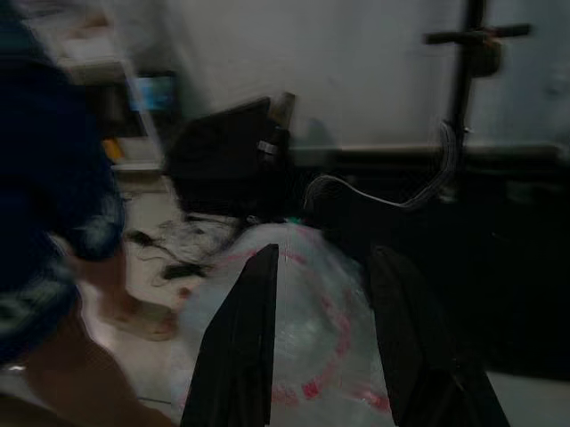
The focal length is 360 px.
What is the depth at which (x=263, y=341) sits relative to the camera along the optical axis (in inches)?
2.79

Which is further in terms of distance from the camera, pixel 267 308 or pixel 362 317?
pixel 362 317

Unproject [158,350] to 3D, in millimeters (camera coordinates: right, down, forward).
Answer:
(-349, 396, 988)

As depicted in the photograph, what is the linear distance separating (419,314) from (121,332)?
116.0cm

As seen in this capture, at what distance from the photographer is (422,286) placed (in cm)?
8.5

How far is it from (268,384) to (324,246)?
799mm

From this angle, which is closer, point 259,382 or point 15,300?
point 259,382

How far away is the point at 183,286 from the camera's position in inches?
45.34

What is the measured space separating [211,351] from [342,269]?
2.641 feet

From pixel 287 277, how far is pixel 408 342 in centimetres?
65.1

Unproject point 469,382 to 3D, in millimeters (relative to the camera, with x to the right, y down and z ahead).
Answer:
(33, 32, 64)

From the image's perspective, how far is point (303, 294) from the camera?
700mm

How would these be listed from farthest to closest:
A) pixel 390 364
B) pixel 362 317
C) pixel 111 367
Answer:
pixel 362 317, pixel 111 367, pixel 390 364

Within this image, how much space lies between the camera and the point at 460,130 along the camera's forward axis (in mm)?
1108

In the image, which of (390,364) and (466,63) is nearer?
(390,364)

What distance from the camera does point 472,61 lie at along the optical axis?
3.188 feet

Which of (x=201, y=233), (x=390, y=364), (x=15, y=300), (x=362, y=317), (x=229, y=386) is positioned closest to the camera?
(x=229, y=386)

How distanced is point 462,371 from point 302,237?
79.5 centimetres

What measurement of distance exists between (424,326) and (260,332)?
3.4cm

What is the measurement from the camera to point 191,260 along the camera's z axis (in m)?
1.23

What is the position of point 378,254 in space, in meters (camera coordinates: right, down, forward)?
(0.027, 0.014, 0.101)

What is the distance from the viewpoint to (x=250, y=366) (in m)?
0.07

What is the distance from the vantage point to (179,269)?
47.57 inches
